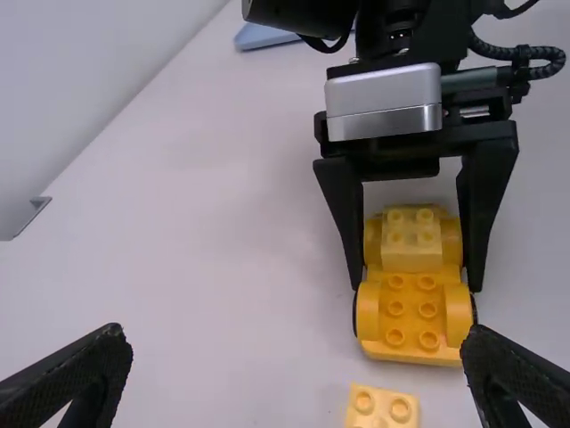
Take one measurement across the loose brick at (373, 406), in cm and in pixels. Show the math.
Actual size ≈ 3.2 cm
Edge pixels: (347, 406), (419, 406)
Size in pixels = 419 − 347 = 72 px
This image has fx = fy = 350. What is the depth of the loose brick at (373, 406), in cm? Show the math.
Depth = focal length × actual size / size in pixels = 350 × 3.2 / 72 = 15.6 cm
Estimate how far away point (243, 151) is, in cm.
36.8
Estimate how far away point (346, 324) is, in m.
0.211
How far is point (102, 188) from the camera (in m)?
0.398
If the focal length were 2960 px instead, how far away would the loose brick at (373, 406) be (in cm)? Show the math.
Depth = focal length × actual size / size in pixels = 2960 × 3.2 / 72 = 131.6 cm
